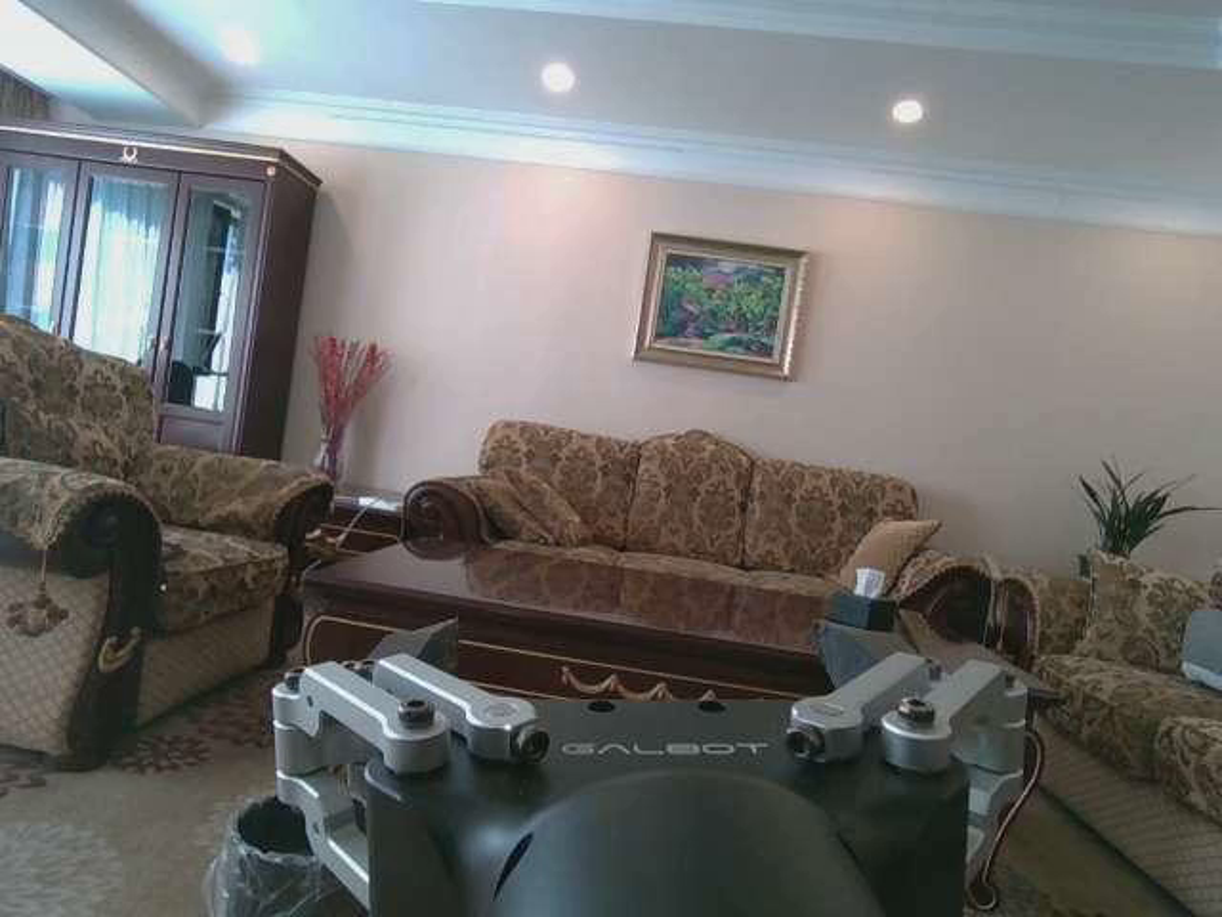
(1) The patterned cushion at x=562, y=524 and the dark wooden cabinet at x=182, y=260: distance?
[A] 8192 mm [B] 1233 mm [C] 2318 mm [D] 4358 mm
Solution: C
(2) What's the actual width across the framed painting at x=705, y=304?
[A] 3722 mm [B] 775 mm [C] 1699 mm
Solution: B
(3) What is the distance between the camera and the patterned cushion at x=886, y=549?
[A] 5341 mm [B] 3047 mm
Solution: B
